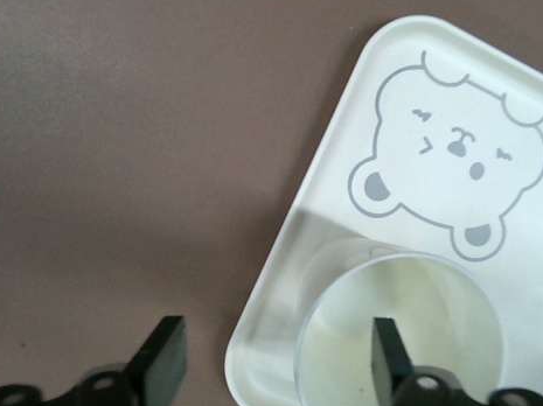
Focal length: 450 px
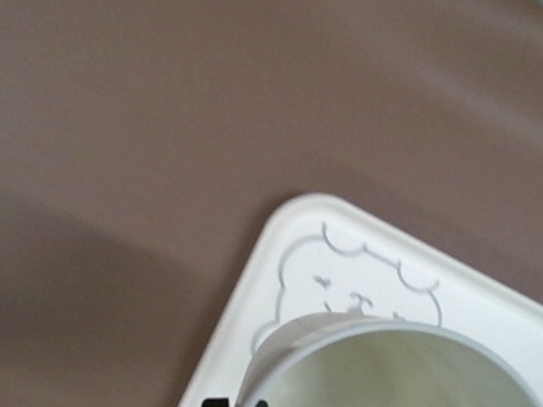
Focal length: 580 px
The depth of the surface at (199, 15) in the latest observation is 32.4 cm.
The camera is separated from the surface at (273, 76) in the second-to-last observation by 22.7 cm.
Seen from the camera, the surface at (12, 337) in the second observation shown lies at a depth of 29.2 cm.
